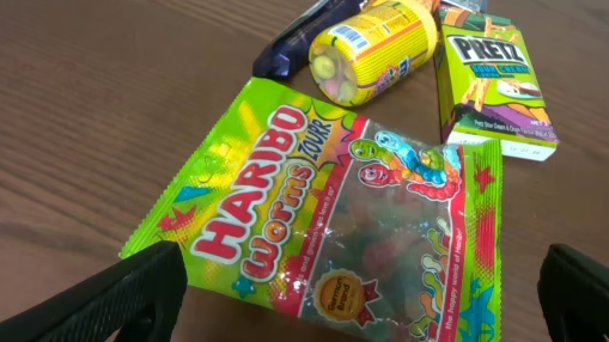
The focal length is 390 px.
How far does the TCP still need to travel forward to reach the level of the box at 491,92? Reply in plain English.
Looks like 19.6cm.

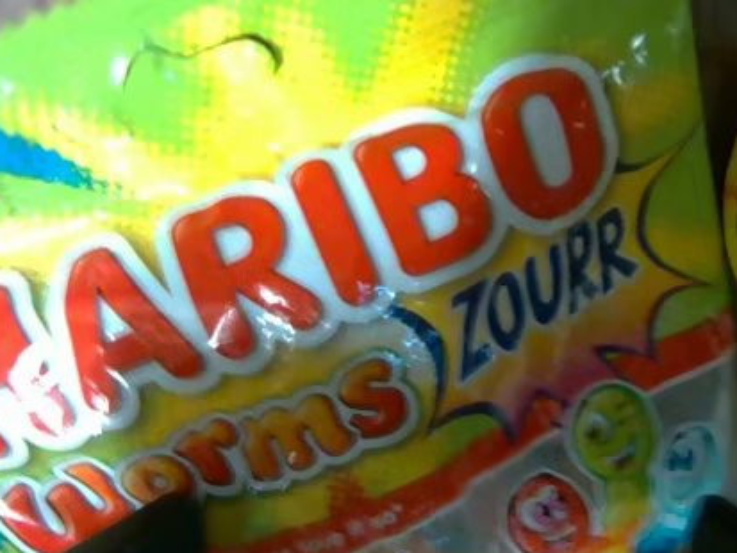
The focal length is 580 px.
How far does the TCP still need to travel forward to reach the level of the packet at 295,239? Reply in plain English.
Looks like 1.0cm.

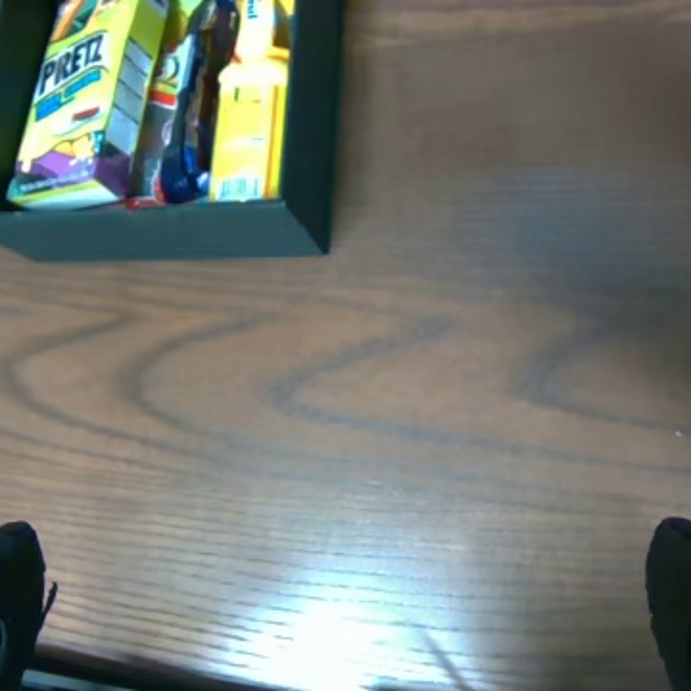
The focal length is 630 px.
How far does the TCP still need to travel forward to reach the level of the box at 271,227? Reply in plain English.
Looks like 26.1cm.

